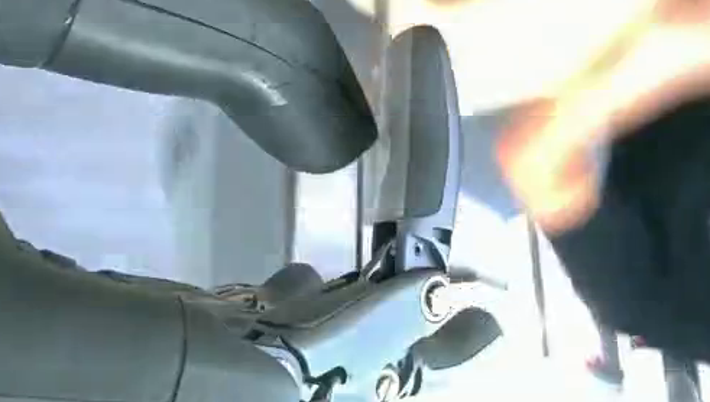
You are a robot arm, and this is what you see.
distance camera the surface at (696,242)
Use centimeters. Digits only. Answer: 81.0
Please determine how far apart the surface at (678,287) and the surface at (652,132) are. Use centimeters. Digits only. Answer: 21.1
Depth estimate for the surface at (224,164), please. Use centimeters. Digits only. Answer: 132.0
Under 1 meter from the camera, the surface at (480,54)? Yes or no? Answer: Yes
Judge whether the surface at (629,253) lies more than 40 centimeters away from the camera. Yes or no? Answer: Yes
